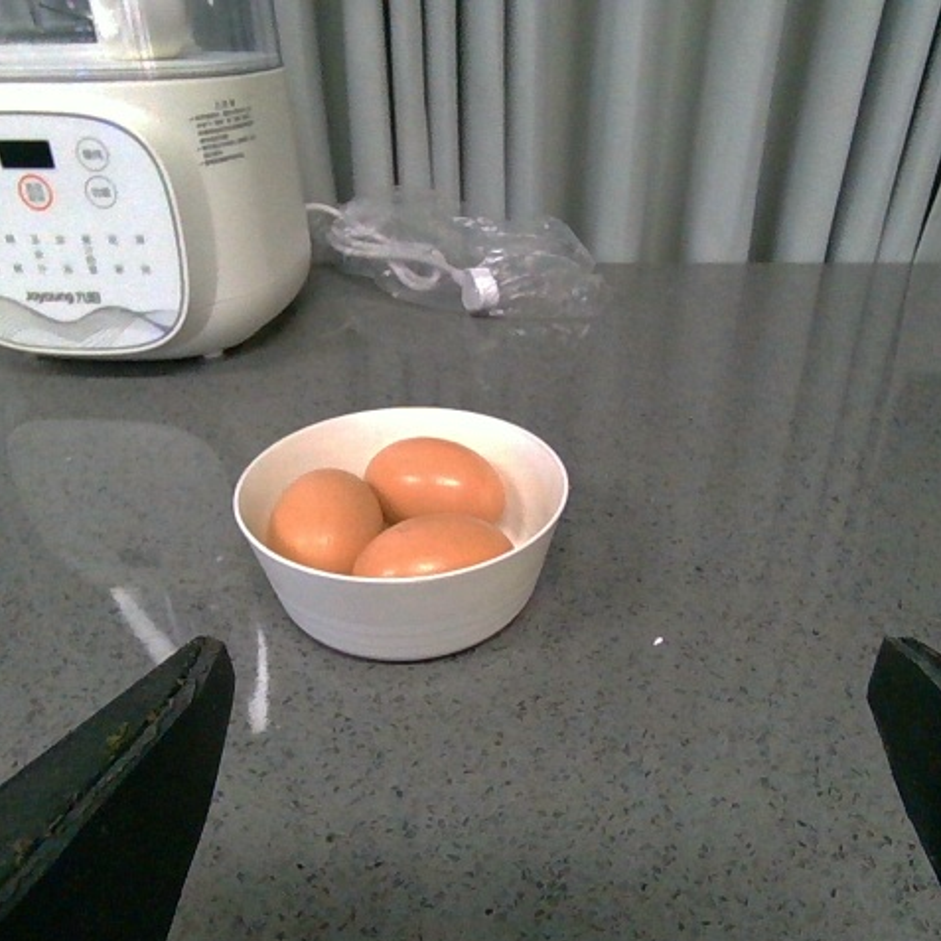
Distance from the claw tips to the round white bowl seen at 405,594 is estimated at 0.14 metres.
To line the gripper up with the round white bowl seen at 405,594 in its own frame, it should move 0.03 metres to the left and 0.08 metres down.
